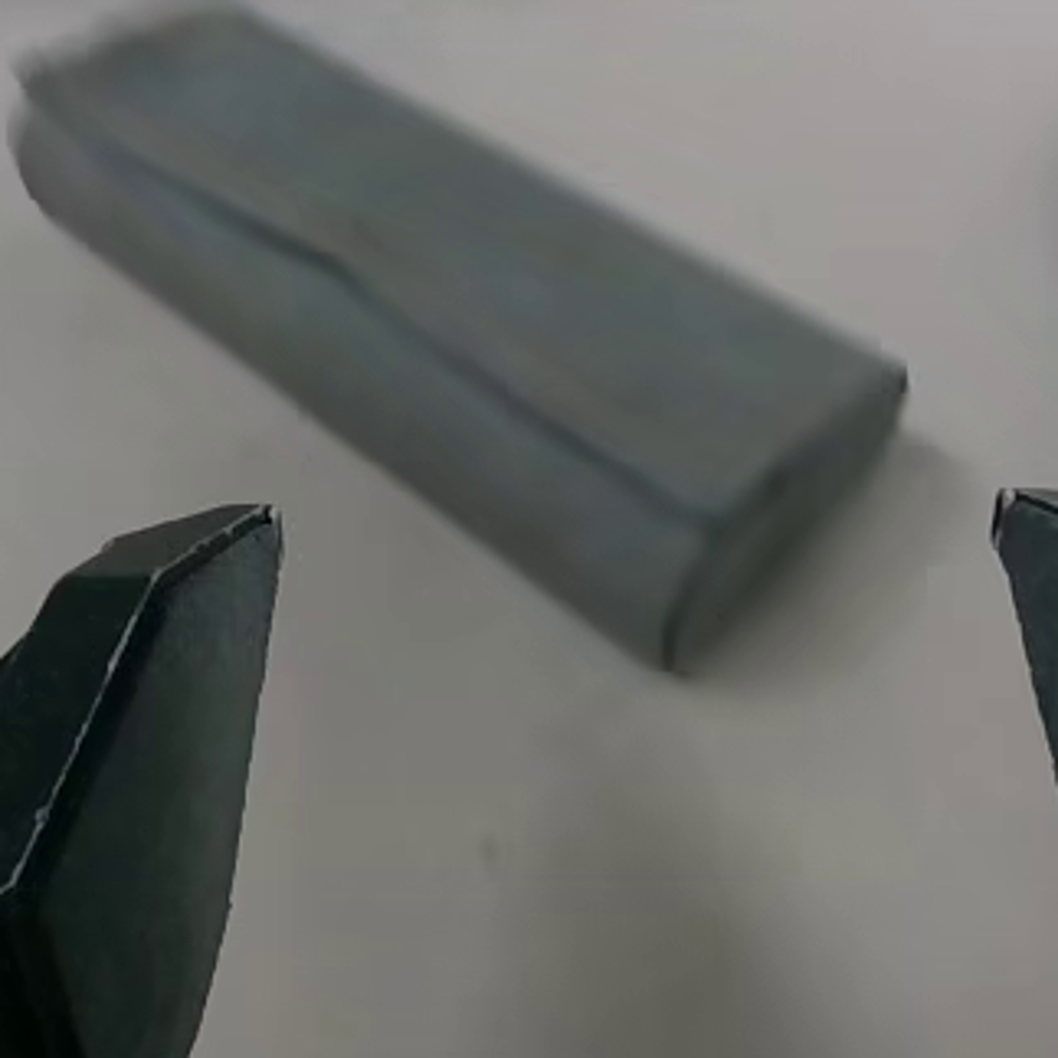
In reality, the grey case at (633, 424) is 5 centimetres wide.
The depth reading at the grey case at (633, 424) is 17 centimetres.
